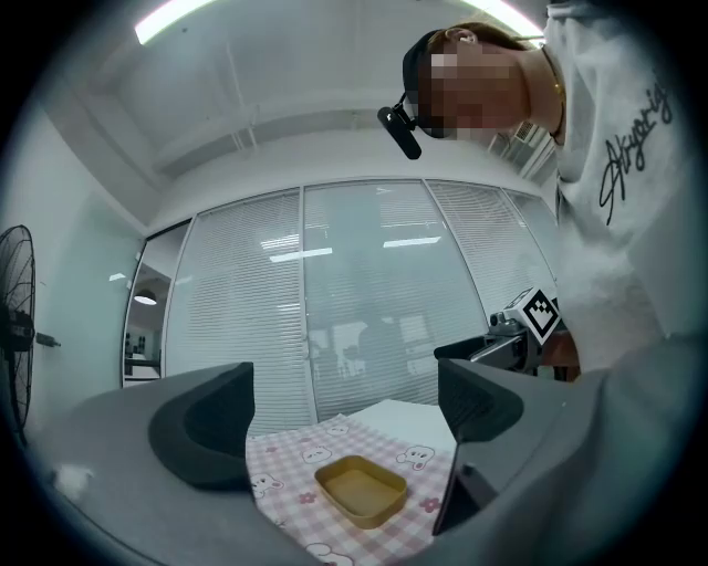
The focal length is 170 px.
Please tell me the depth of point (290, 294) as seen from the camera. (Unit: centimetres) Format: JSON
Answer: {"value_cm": 94}
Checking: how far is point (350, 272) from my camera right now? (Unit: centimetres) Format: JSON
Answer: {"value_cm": 100}
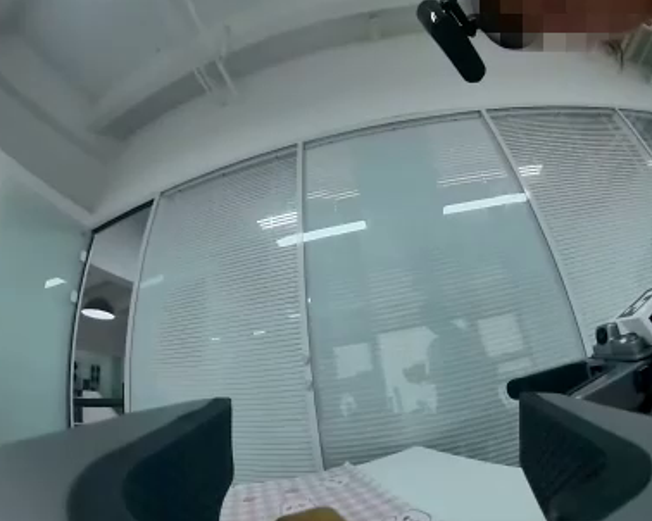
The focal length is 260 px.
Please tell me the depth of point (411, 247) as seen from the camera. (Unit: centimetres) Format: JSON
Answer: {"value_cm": 106}
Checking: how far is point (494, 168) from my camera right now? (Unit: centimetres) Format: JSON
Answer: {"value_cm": 109}
